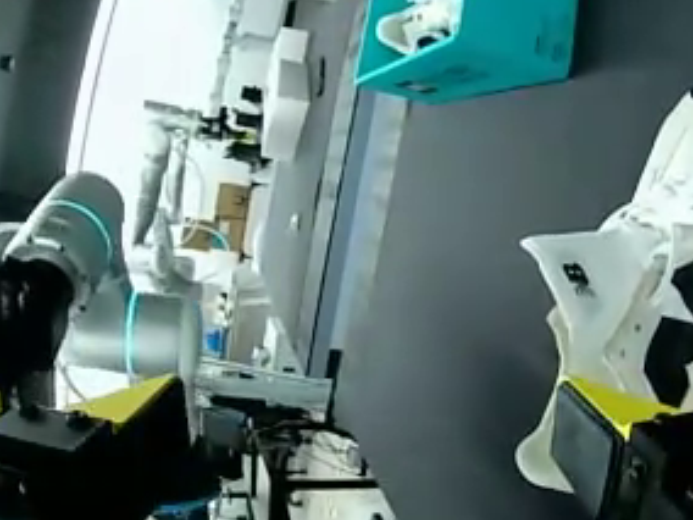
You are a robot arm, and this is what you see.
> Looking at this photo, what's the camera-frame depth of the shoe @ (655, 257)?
261 mm
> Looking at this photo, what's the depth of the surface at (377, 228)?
1012 mm
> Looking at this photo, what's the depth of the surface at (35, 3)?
3788 mm
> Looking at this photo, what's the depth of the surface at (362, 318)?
1035 mm
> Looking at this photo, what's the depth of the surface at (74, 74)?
4092 mm
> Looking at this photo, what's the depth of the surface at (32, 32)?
3860 mm
